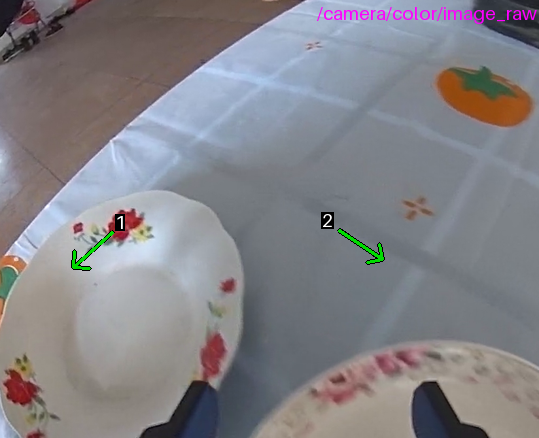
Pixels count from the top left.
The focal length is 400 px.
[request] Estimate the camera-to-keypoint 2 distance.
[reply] 8.9 inches
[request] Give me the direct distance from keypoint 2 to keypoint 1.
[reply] 8.2 inches
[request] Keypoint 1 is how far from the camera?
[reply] 10.1 inches
